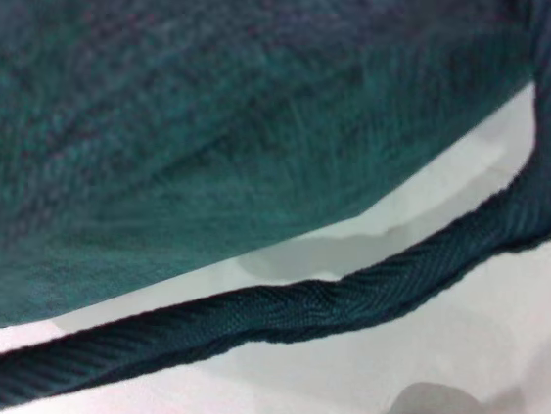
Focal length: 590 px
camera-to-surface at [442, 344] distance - 8.9 inches
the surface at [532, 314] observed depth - 8.5 inches
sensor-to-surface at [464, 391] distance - 8.9 inches
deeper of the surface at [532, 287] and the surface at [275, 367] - the surface at [275, 367]
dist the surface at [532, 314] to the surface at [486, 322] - 0.6 inches
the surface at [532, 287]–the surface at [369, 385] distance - 2.9 inches
